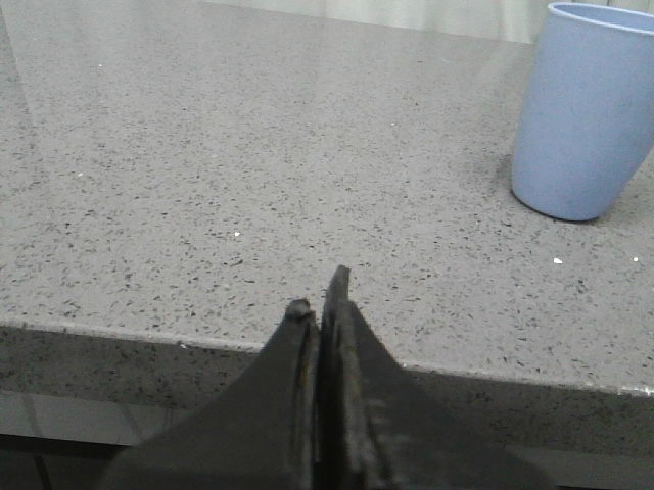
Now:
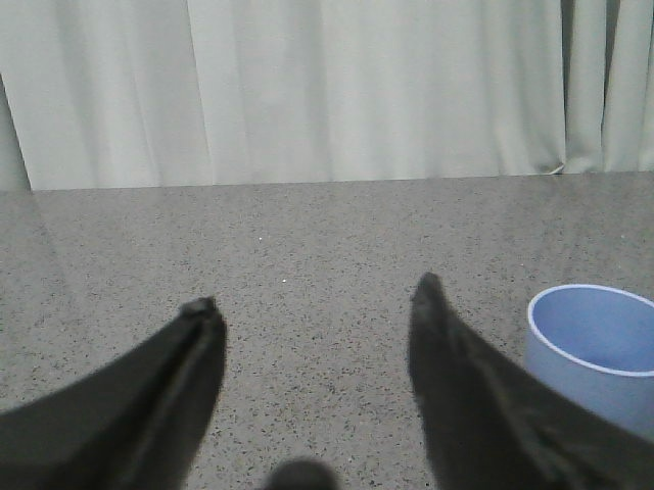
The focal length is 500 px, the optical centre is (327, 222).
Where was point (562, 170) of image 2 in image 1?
hidden
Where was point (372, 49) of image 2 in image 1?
out of view
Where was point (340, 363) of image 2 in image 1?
[322, 120]
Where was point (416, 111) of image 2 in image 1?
out of view
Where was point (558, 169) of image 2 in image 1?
hidden
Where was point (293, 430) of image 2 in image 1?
[268, 151]
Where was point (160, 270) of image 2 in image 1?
[131, 41]
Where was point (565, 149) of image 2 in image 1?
hidden
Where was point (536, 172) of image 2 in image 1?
[535, 41]
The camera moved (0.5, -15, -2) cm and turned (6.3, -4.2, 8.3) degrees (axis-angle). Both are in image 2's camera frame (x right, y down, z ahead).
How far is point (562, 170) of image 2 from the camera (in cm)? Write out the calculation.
Match in image 1: hidden, so can't triangulate
Estimated depth ≈ 75.0 cm
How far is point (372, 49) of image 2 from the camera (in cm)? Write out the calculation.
Match in image 1: out of view, so can't triangulate
Estimated depth ≈ 69.5 cm
